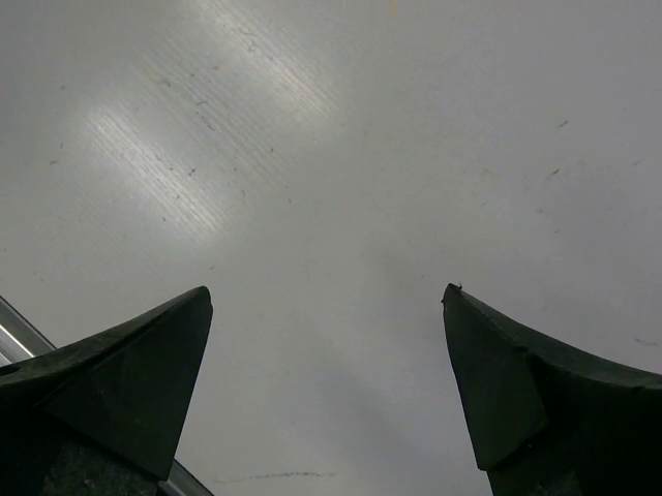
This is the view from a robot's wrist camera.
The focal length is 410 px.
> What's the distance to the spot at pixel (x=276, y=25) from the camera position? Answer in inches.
approximately 11.6 inches
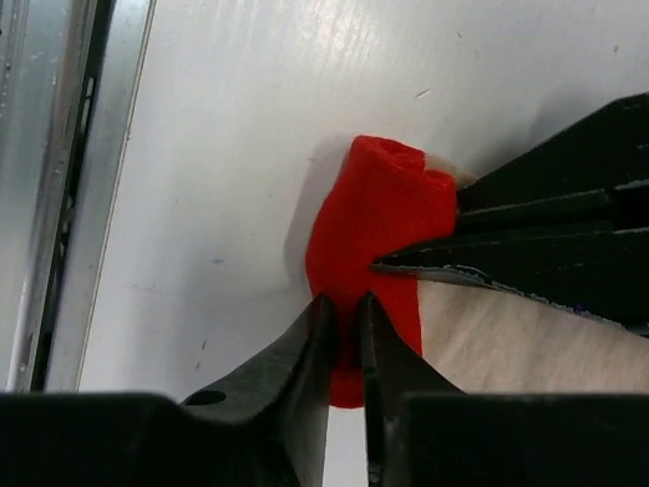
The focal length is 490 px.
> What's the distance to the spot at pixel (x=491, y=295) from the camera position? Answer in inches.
approximately 7.0 inches
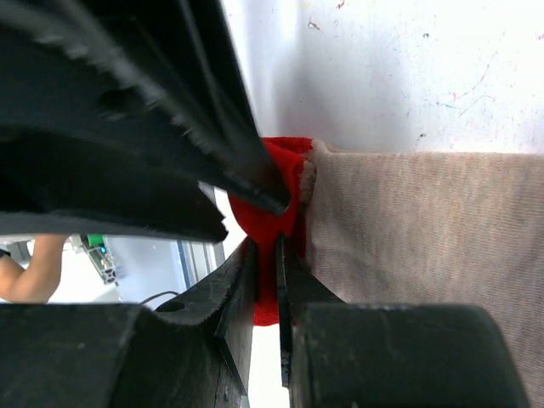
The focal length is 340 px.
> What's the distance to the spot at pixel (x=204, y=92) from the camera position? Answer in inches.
approximately 3.6 inches
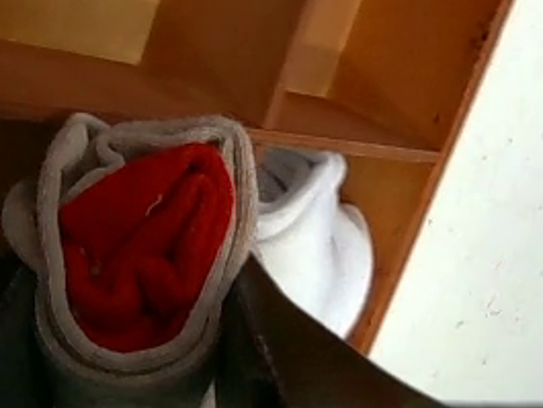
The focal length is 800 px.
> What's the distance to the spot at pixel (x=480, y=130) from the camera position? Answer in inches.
approximately 14.6 inches
